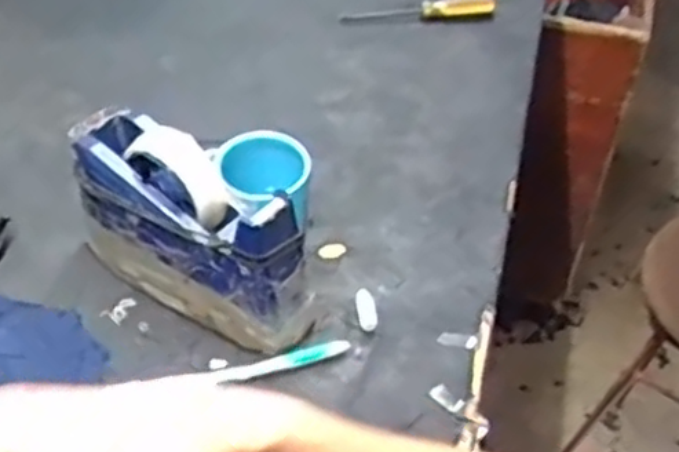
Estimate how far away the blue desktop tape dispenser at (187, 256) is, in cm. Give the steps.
Endpoints: (73, 162), (314, 302)
Physical size ≈ 21.0 cm
Size in the image = √((314 - 73)² + (302 - 162)²) = 279 px
Focal length ≈ 870 px
Distance from the camera = focal length · physical size / size in the image = 870 · 21.0 / 279 = 65.5 cm
